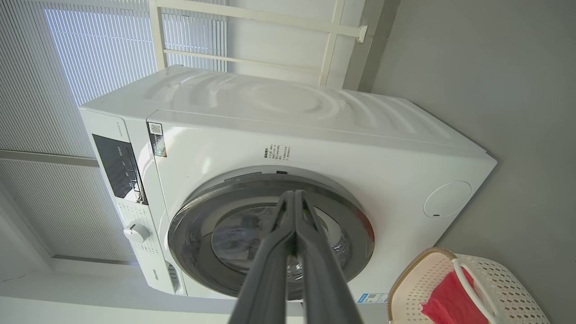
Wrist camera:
If I'm looking through this camera, how far away is the spot at x=502, y=298 (millimeters)? Leave out the unit. -> 307
How far does the camera sit from the spot at x=200, y=35 (millimeters)? Leave out the unit. -> 1055
Identify whichever of the spot at x=163, y=161 and the spot at x=180, y=280 lies farther from the camera. -> spot at x=180, y=280
Am I right that the spot at x=43, y=276 is closer to the camera than the spot at x=132, y=203, or not? Yes or no? -> no
